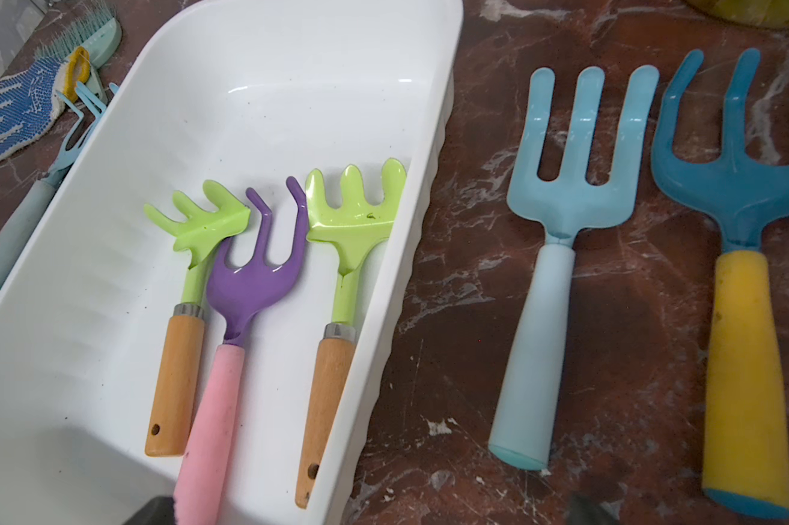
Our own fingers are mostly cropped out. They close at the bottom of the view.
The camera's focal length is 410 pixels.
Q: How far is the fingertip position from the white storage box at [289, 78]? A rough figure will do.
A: 33 centimeters
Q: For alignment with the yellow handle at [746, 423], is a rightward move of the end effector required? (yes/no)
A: yes
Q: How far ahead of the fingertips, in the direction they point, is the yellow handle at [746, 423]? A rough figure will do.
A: 6 centimeters
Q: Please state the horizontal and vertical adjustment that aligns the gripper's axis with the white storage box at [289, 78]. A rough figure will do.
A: left: 7 centimeters, then up: 8 centimeters
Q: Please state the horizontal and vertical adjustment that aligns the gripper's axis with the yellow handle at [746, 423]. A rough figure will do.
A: right: 15 centimeters, then down: 3 centimeters
